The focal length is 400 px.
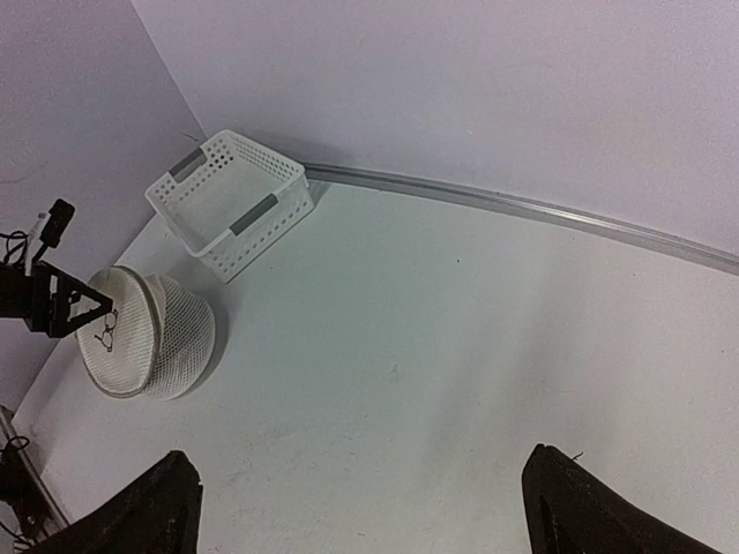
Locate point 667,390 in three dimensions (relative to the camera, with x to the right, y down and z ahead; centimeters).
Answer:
(33.2, 12.2, 32.9)

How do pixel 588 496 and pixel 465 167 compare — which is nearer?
pixel 588 496

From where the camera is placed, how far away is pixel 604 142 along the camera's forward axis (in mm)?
415

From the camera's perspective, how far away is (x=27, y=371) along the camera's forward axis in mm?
576

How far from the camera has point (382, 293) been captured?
1.648ft

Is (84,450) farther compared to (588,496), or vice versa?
(84,450)

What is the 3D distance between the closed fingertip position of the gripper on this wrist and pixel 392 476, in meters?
0.312

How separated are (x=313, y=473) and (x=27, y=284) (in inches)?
14.91

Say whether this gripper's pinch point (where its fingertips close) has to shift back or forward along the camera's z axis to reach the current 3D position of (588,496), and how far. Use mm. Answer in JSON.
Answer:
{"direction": "back", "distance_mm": 28}

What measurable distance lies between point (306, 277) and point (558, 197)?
38.3cm

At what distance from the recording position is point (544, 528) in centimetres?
8.2

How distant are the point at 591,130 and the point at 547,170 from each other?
94 mm

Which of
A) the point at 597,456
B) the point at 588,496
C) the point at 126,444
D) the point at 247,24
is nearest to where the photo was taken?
the point at 588,496

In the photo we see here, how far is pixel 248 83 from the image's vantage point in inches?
25.35

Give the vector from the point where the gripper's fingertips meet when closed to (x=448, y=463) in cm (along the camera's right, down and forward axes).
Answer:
(8.7, 13.4, 26.6)

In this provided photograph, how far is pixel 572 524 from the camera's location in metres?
0.072

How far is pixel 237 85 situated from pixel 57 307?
521mm

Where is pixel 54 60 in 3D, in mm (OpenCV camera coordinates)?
(-553, -393, 491)

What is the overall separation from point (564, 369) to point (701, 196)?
30.6 centimetres

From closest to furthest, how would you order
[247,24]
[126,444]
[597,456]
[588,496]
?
[588,496] < [597,456] < [126,444] < [247,24]

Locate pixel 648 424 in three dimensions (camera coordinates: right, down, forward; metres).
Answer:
(0.298, 0.152, 0.318)

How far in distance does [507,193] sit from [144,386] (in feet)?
1.857

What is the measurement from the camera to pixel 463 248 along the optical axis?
51.2 cm

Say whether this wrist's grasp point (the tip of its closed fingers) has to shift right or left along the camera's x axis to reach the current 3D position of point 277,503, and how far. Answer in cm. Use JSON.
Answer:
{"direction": "left", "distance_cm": 9.0}

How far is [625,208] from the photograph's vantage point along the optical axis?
0.468 m

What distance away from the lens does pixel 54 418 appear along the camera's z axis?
1.682ft

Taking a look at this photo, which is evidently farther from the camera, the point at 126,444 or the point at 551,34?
the point at 126,444
